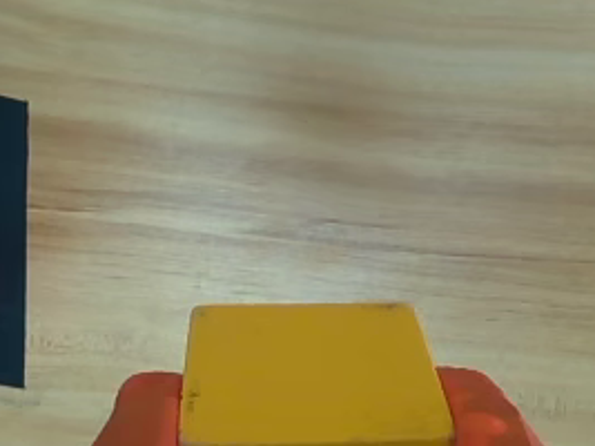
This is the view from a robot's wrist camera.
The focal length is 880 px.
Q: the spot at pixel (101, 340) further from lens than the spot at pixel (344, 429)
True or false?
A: True
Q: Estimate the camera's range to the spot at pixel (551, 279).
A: About 11.7 inches
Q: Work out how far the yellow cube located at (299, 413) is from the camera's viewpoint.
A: About 5.0 inches
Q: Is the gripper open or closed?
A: Closed around an object
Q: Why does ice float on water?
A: Ice floats because it is less dense than liquid water.
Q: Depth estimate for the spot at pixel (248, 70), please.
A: About 11.1 inches
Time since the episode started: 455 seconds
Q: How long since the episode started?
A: It has been 455 seconds since the episode started.
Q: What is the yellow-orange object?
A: A block
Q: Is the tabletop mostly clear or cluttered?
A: The tabletop is mostly clear.
